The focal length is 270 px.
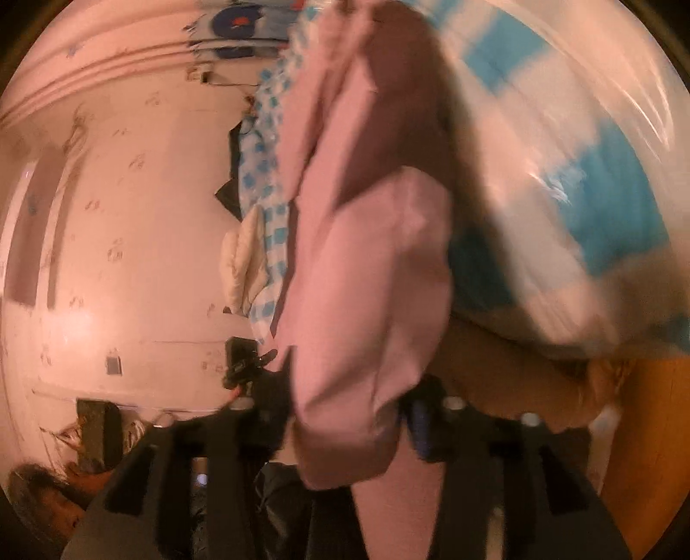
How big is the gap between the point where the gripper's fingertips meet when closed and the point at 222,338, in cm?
107.9

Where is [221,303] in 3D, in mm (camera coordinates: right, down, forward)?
(-542, 66, 1075)

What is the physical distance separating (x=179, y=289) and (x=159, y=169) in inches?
27.26

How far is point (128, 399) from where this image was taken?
2.770ft

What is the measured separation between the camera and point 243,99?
117.3 centimetres

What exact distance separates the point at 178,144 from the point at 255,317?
43.66 inches

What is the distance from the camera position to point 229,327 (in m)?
1.070

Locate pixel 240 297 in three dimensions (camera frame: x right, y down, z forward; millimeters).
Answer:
(-364, 28, 873)

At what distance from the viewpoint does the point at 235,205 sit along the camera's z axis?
107.2cm

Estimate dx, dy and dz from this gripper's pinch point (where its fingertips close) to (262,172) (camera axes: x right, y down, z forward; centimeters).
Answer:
(-32.9, -49.5, 81.4)

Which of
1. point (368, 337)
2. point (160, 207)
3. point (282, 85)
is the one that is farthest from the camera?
point (160, 207)

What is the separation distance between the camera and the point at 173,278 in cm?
102.3

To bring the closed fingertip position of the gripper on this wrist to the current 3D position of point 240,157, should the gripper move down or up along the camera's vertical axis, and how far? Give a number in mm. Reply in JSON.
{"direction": "up", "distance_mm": 600}

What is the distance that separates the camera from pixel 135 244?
38.58 inches

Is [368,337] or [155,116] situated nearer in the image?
[368,337]

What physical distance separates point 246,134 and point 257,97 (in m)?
0.180

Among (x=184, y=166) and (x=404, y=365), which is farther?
(x=184, y=166)

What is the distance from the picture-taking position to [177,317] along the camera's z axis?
1.003 metres

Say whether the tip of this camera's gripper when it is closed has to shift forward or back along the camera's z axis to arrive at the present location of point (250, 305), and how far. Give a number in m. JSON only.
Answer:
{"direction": "forward", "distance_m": 0.810}

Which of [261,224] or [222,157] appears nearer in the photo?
[261,224]

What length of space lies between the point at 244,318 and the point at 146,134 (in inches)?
50.13

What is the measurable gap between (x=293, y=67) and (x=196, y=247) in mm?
874

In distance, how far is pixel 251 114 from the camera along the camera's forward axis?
40.45 inches

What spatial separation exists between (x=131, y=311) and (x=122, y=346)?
0.567ft

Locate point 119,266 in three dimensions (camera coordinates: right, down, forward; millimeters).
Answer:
(-1087, -105, 935)

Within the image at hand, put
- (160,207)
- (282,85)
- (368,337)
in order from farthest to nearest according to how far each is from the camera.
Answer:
(160,207), (282,85), (368,337)

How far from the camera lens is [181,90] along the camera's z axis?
977mm
